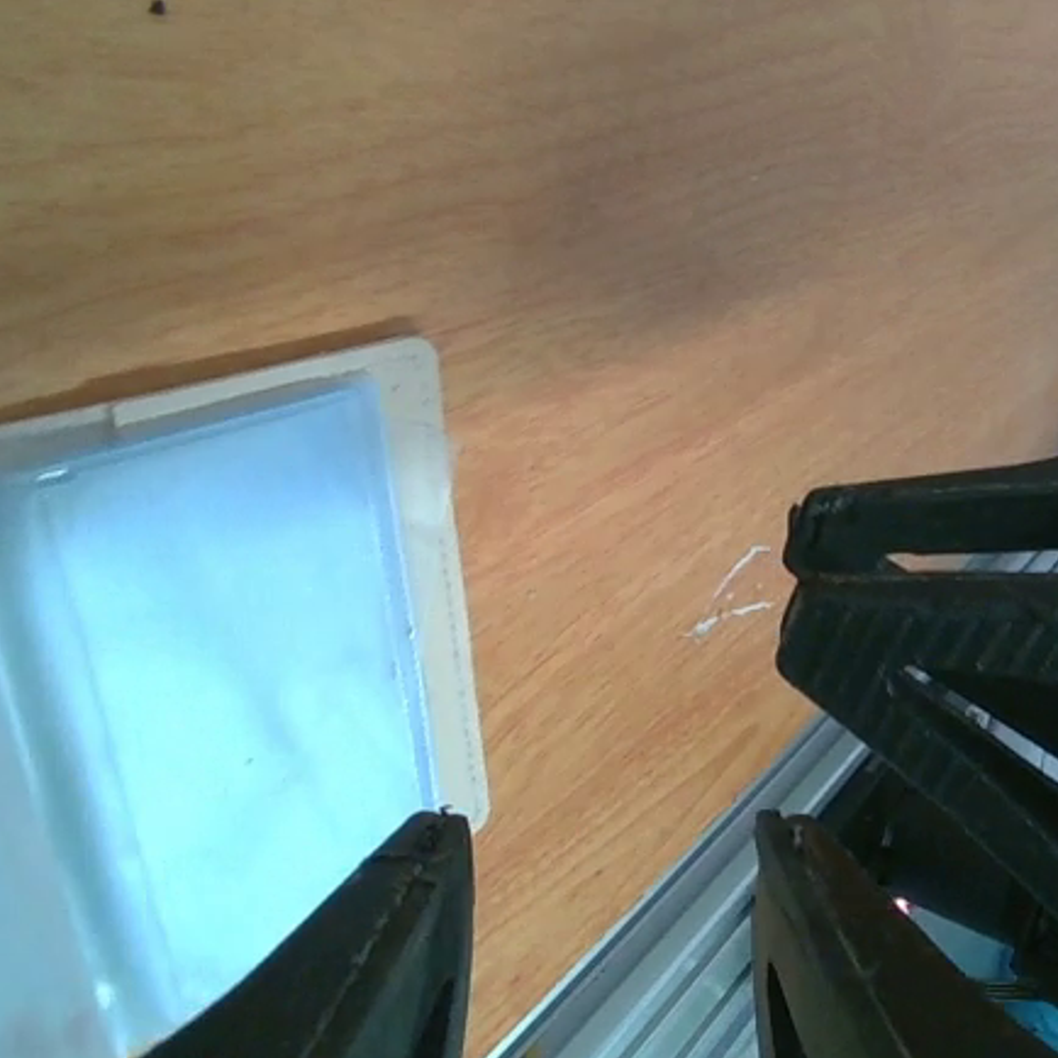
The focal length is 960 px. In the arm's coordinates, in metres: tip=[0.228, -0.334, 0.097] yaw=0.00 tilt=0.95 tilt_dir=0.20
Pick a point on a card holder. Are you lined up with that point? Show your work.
Card holder: pixel (203, 656)
Where the gripper would land if lowered vertically: (168, 655)
Gap right in the image ≈ 0.005 m
Gap up in the image ≈ -0.002 m
Image right, in the arm's axes = (cos(yaw), sin(yaw)) = (cos(0.00), sin(0.00)) = (1.000, 0.000)
Image up, in the arm's axes = (-sin(yaw), cos(yaw)) = (0.000, 1.000)
Move = gap right × image right + gap up × image up = 0.005 × (1.000, 0.000) + (-0.002) × (0.000, 1.000) = (0.005, -0.002) m
Goal = tip + move = (0.228, -0.334) + (0.005, -0.002) = (0.233, -0.336) m
Length of the move = √(0.005² + (-0.002)²) = 0.005 m
Lined up (within 0.02 m)? 0.005 < 0.02, so yes
